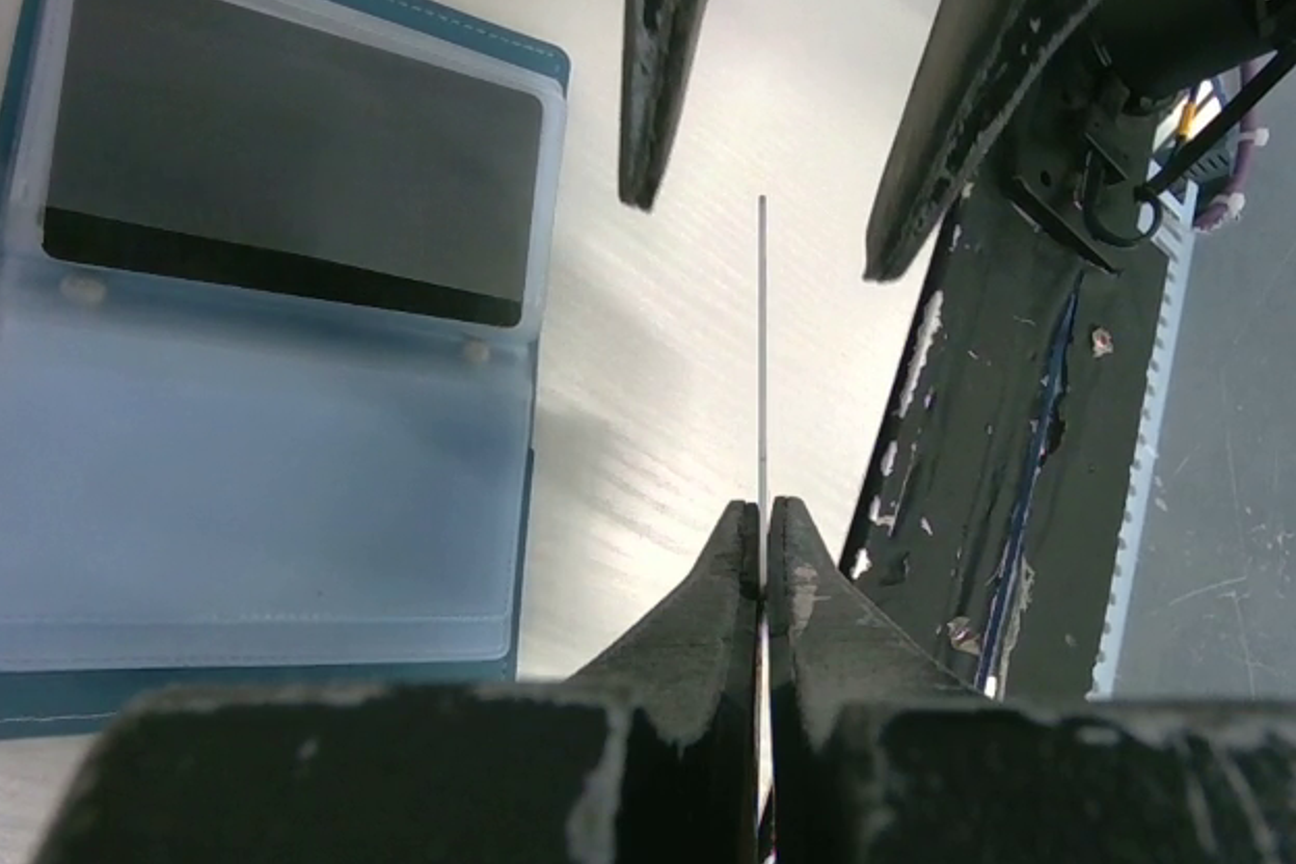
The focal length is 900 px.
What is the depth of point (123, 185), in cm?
16.0
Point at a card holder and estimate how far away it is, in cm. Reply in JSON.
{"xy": [227, 347], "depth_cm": 17.0}
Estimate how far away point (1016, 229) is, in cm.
32.3
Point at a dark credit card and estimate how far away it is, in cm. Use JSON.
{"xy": [293, 146], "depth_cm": 17.6}
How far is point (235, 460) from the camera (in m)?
0.168
